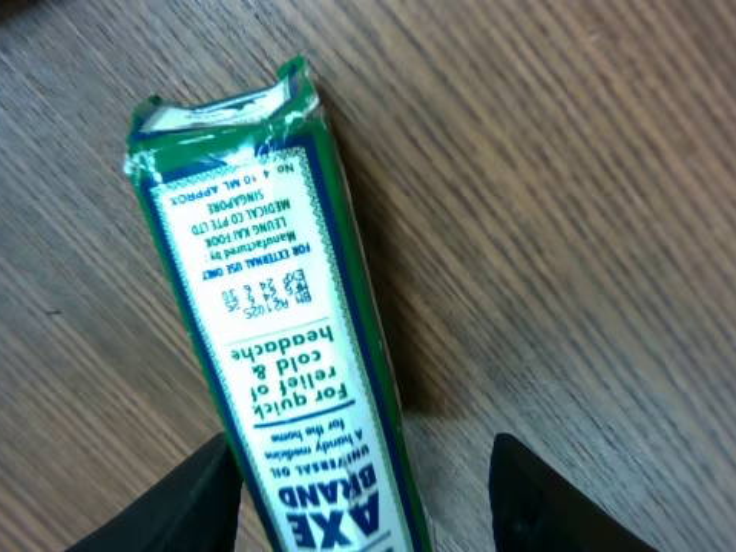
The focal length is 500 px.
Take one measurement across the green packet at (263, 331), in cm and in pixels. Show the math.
Actual span: about 2.8 cm
Opposite edges: (197, 351), (373, 299)
Span in pixels = sqrt((373 - 197)^2 + (351 - 299)^2) = 184 px
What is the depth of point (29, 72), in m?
0.100
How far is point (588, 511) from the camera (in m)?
0.064
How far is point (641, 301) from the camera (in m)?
0.100
